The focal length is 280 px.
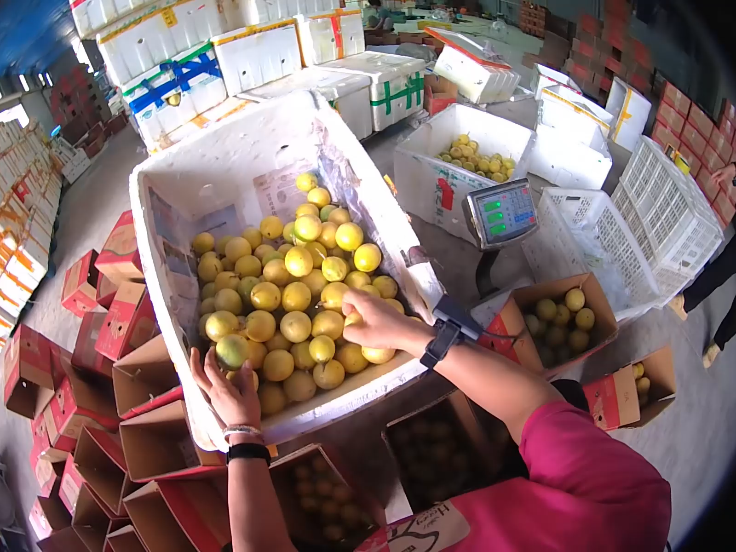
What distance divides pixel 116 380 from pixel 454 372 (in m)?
0.851

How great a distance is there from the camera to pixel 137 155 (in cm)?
194.2

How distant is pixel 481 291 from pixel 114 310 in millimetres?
1282

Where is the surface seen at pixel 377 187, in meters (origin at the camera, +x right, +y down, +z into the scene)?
(0.018, -0.154, 0.480)

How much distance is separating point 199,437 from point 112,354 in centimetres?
48.4

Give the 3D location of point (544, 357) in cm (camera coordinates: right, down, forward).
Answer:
(46.5, 20.9, 61.2)

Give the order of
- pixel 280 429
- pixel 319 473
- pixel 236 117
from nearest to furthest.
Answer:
pixel 280 429 < pixel 236 117 < pixel 319 473

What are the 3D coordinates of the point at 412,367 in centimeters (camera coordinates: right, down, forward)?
(7.2, 14.4, 42.6)

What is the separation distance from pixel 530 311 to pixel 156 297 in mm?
746

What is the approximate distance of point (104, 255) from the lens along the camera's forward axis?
0.704 m

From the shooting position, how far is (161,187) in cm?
48.1

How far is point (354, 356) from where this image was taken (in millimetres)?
493

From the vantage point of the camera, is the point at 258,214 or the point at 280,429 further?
the point at 258,214

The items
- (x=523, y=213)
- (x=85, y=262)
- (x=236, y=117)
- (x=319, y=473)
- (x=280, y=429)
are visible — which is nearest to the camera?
(x=280, y=429)

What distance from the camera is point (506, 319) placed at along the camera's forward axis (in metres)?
0.554

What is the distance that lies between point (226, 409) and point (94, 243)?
1.890m

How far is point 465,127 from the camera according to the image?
1222 mm

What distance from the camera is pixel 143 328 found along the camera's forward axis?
0.731 meters

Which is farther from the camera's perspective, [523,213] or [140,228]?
[523,213]

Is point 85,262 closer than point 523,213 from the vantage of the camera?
No

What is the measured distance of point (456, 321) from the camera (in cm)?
33.8

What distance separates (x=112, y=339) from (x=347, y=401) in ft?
2.652

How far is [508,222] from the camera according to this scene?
2.233 ft
